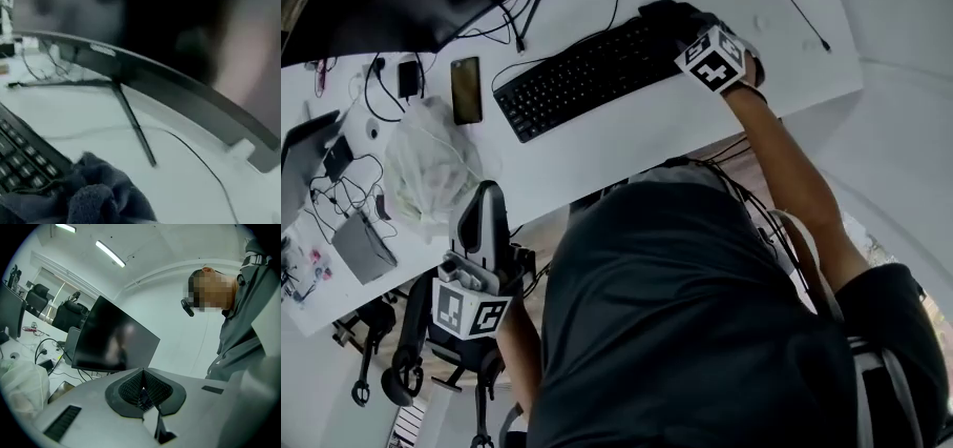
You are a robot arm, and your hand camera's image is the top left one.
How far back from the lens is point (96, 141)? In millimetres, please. 202 millimetres
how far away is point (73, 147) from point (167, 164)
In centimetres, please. 14.6 centimetres
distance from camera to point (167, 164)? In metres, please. 0.216 metres
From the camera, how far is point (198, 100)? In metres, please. 0.317 metres
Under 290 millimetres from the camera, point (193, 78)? Yes
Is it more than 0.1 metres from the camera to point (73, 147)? Yes
